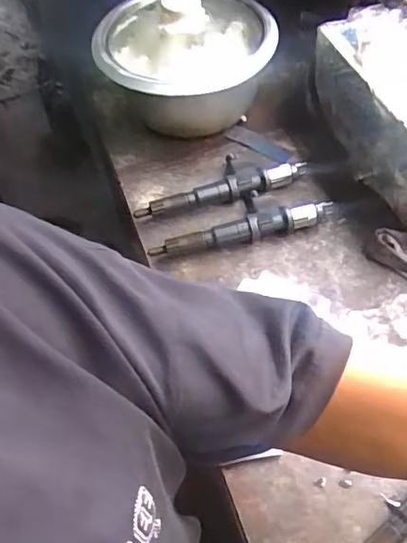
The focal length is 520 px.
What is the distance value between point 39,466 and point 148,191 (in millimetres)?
499

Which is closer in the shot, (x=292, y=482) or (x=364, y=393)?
(x=364, y=393)

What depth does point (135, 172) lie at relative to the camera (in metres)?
0.692

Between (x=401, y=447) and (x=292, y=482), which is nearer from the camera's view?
(x=401, y=447)

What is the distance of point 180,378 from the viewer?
0.269 meters

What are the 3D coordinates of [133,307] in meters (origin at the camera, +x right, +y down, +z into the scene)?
(-0.034, 0.019, 0.263)

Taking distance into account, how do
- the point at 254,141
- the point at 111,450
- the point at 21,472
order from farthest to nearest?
the point at 254,141
the point at 111,450
the point at 21,472

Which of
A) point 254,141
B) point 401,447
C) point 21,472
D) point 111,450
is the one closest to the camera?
point 21,472

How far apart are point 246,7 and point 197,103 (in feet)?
0.583

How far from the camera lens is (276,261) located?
22.96 inches

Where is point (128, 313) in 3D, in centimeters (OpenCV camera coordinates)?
(-3.6, 2.1, 26.1)

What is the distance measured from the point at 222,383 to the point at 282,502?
0.211 m

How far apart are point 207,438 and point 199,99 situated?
0.423m

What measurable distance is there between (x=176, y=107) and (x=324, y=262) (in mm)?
247

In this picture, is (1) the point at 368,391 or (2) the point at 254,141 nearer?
(1) the point at 368,391

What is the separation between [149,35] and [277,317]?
1.691ft

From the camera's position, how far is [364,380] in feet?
1.005

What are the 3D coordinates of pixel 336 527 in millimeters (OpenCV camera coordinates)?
(111, 214, 410)

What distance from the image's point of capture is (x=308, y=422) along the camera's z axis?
1.036 ft

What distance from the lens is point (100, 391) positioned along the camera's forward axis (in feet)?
0.738

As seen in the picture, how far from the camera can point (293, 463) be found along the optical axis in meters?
0.447

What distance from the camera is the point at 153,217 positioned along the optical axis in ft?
2.075

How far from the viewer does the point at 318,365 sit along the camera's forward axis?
0.315 metres
